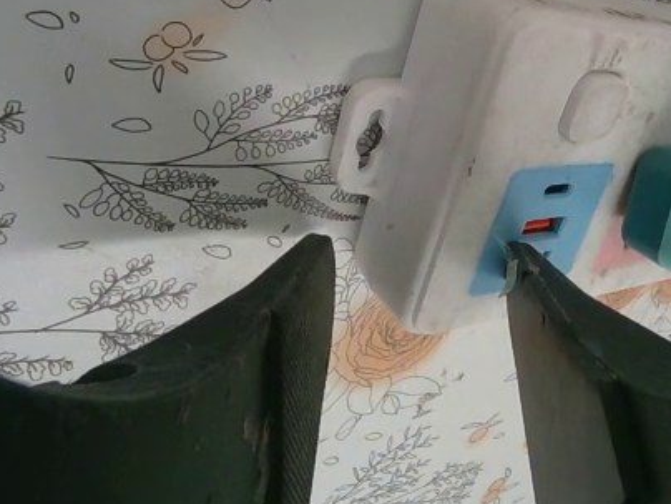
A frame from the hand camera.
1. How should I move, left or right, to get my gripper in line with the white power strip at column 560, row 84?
Right
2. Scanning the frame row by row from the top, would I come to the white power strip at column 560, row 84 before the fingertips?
Yes
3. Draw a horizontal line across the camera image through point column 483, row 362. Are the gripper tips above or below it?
Above
